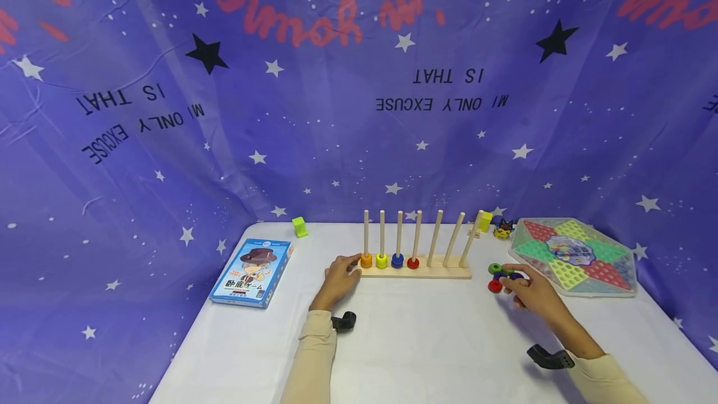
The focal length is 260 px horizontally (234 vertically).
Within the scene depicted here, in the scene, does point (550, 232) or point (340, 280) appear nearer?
point (340, 280)

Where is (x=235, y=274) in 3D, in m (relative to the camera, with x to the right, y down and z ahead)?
(-0.296, 0.191, 0.627)

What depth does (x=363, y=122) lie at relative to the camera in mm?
570

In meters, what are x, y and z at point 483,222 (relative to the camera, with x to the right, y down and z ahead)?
(0.334, 0.061, 0.713)

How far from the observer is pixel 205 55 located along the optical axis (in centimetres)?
48.1

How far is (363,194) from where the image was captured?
711mm

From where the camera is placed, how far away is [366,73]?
1.637 ft

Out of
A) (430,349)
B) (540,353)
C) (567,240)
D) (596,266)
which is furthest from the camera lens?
(567,240)

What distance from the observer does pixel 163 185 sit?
500mm

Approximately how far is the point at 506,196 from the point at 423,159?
287 mm

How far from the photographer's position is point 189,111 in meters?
0.53

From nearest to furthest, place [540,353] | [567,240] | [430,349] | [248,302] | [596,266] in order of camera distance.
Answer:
1. [540,353]
2. [430,349]
3. [248,302]
4. [596,266]
5. [567,240]

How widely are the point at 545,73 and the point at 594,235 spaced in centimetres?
50.7

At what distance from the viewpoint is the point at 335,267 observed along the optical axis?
0.61 m

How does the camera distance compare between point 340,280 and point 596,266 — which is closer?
point 340,280

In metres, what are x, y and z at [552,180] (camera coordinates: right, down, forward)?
(0.498, -0.064, 0.681)

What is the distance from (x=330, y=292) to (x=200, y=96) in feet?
1.69

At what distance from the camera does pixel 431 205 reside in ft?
2.44

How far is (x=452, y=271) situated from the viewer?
2.111ft

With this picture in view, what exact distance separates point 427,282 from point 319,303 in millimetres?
259

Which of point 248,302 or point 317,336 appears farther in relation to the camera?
point 248,302

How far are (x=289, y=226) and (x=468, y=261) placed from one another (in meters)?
0.51

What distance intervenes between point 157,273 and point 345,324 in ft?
1.23
